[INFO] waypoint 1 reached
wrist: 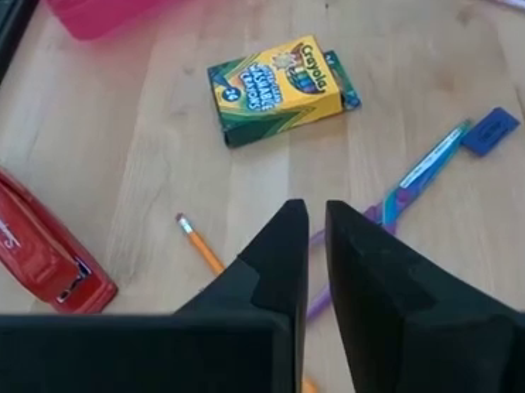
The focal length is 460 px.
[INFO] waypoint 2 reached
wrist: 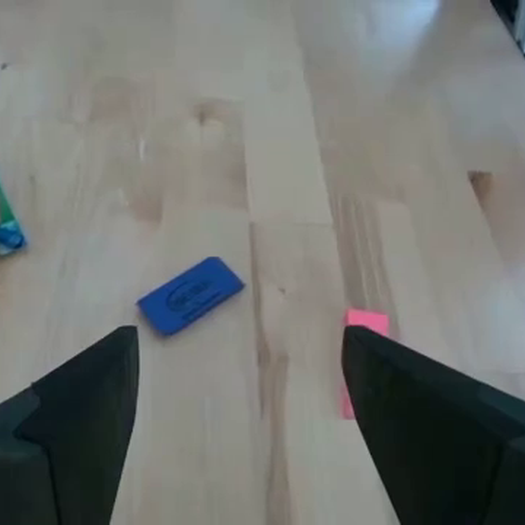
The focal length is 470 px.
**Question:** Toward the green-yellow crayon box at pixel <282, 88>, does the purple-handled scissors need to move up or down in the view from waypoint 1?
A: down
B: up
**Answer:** B

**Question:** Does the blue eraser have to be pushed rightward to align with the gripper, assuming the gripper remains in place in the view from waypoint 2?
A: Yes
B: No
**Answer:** A

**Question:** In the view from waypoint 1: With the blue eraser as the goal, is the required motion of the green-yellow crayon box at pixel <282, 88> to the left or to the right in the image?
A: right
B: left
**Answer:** A

